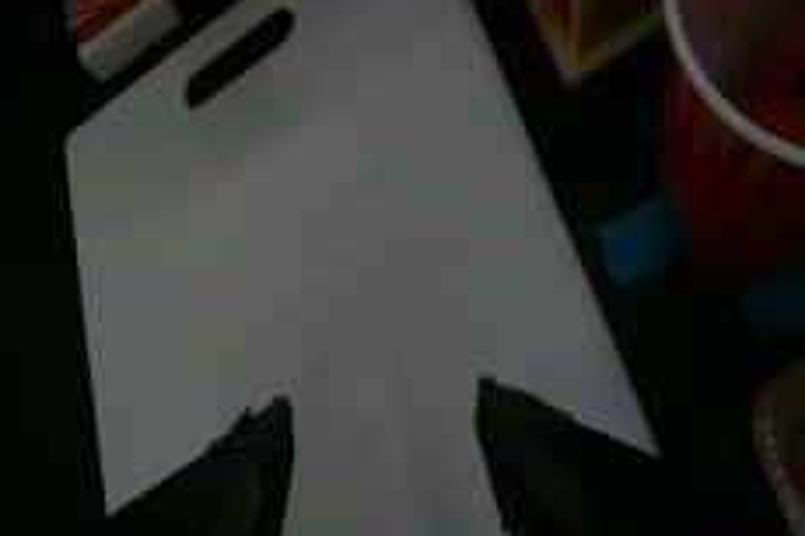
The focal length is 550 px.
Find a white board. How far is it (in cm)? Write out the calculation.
Position in the image: (316, 236)
Opposite edges: (106, 478), (587, 277)
Size in the image = √((587 - 106)² + (478 - 277)²) = 521 px
Real size ≈ 27.2 cm
Depth = focal length × real size / size in the image = 550 × 27.2 / 521 = 28.7 cm
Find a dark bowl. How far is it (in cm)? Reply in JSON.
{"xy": [775, 432], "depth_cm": 20.9}
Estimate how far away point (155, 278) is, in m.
0.342
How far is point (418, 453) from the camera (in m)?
0.257
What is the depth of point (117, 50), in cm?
39.2
